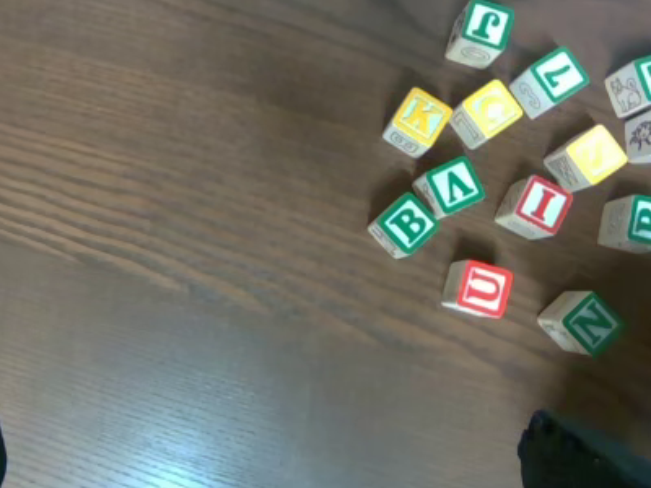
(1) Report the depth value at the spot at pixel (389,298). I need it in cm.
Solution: Its depth is about 36.8 cm.
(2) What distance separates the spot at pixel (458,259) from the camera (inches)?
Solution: It's roughly 14.8 in from the lens.
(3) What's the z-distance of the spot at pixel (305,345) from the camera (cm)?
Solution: 35.8 cm.
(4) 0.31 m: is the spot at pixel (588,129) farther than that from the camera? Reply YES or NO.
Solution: YES
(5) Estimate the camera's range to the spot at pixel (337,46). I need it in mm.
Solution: Maybe 383 mm.
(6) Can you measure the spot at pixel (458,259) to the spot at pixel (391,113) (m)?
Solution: The distance is about 0.112 m.
